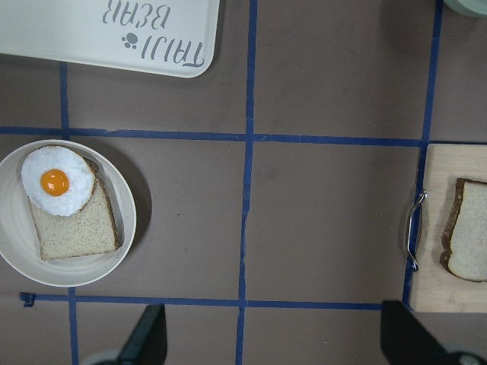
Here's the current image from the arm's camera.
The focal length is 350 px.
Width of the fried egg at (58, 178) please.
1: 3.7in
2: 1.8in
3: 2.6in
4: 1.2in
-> 1
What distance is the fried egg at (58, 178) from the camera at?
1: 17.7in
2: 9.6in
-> 1
